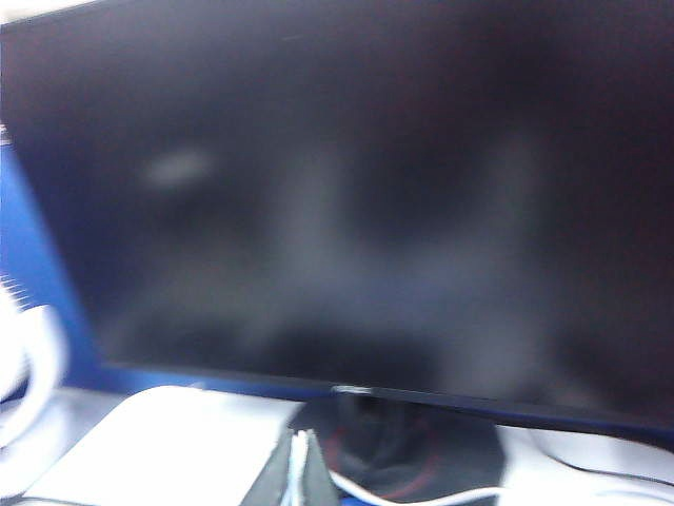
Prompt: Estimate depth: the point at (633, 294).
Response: roughly 12.7 in

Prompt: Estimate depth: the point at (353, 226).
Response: roughly 14.5 in

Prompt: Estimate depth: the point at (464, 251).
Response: roughly 13.7 in

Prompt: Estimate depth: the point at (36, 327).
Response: roughly 25.4 in

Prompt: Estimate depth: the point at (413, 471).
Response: roughly 20.4 in

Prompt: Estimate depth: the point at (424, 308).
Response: roughly 15.0 in

